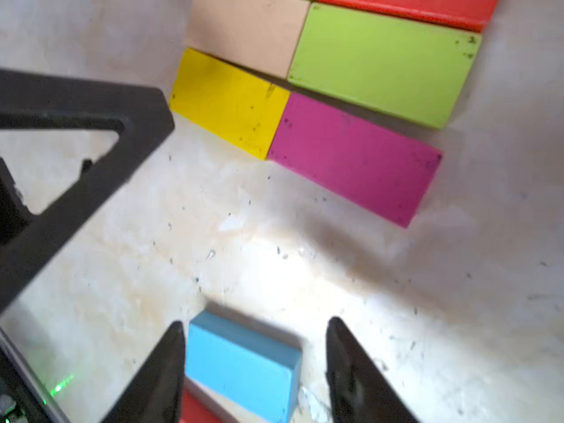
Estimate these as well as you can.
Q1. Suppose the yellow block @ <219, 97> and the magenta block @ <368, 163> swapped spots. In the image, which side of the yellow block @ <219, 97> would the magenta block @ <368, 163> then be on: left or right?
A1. Left.

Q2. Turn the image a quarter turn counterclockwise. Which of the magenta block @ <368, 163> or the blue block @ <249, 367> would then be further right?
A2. The blue block.

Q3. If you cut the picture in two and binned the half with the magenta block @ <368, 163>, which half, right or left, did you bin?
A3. Right.

